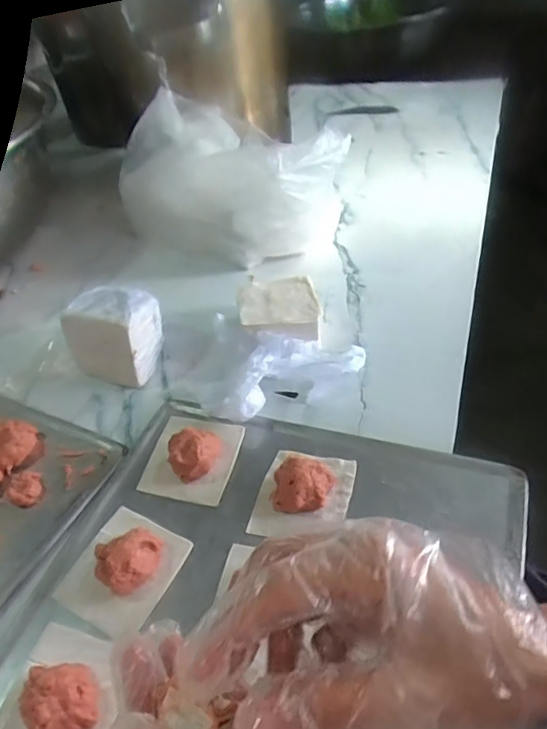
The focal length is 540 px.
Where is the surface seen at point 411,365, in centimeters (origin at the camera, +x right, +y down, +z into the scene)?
(13.9, 0.1, 54.2)

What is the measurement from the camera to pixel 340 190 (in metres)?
0.817

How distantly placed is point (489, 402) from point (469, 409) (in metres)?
0.060

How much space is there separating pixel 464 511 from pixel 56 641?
31.3cm

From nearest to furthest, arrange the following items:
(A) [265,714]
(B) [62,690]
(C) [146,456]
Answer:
(A) [265,714] < (B) [62,690] < (C) [146,456]

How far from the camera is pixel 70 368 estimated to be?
0.588 metres

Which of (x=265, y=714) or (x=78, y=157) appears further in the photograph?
(x=78, y=157)

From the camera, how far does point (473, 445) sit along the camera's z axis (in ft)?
4.740

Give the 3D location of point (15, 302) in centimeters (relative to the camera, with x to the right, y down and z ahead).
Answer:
(-33.4, -8.0, 69.5)

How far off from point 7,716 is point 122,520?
5.73 inches

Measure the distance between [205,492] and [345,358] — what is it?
0.638 feet

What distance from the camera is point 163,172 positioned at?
0.647 metres

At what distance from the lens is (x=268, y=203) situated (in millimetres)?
583

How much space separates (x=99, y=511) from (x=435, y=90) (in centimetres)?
102.8

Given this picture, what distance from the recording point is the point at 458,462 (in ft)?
1.436

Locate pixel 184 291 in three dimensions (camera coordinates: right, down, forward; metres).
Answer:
(-0.117, -0.096, 0.705)

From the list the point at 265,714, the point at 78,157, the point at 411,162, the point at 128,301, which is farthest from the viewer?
the point at 78,157

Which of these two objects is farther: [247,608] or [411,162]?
[411,162]

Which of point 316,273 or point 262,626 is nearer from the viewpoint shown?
point 262,626

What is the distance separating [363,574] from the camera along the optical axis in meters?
0.191

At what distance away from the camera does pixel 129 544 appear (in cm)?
39.4

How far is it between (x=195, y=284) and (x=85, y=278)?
15.0 cm

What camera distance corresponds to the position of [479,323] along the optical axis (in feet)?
5.584
